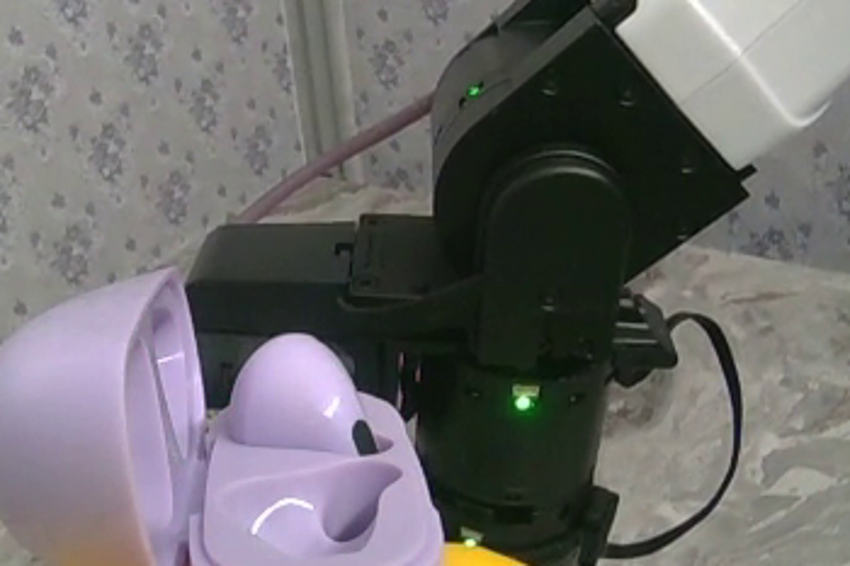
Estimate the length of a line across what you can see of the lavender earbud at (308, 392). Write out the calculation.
True size ≈ 1.2 cm
Edge pixels: (234, 386), (358, 397)
Apparent size = √((358 − 234)² + (397 − 386)²) = 124 px
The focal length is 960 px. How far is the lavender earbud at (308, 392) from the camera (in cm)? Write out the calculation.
Distance from the camera = focal length × true size ÷ apparent size = 960 × 1.2 ÷ 124 = 9.3 cm
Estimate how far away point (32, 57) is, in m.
0.702
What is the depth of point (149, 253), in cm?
82.8
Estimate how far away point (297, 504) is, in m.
0.079
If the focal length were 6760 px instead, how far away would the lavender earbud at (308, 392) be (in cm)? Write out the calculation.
Distance from the camera = focal length × true size ÷ apparent size = 6760 × 1.2 ÷ 124 = 65.4 cm
